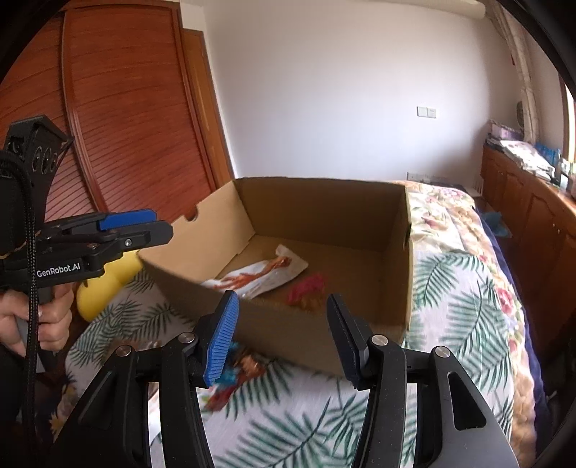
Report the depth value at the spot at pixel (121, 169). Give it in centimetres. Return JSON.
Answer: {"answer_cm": 72.4}
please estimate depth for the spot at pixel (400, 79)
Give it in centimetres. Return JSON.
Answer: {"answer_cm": 123.8}
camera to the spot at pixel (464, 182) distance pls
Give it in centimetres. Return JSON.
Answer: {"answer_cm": 147.1}
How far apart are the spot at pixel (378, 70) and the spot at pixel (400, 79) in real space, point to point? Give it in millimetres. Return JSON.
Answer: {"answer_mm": 197}
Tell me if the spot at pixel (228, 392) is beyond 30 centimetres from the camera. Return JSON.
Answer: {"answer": false}
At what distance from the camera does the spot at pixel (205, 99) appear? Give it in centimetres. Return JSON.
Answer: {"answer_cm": 171.3}
